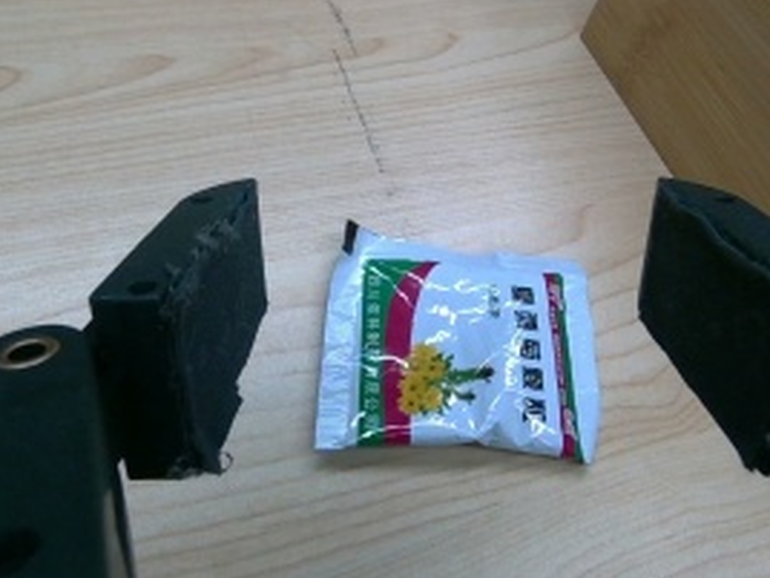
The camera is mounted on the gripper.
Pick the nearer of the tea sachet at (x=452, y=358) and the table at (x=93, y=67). The tea sachet
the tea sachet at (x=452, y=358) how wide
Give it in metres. 0.081 m
